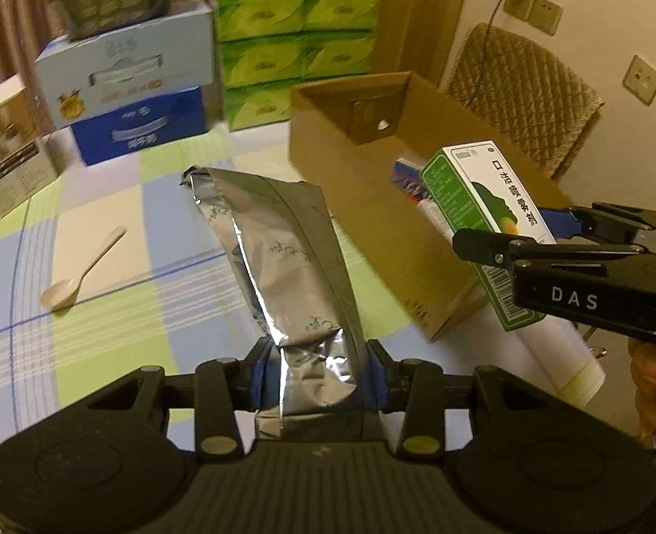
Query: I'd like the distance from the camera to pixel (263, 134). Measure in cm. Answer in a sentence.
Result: I'd say 55.2 centimeters.
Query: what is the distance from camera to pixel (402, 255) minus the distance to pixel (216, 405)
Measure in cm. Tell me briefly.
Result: Roughly 27.0 centimeters farther from the camera.
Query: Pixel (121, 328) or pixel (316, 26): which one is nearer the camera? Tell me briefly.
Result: Pixel (121, 328).
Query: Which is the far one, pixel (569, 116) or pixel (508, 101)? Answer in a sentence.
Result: Pixel (508, 101) is deeper.
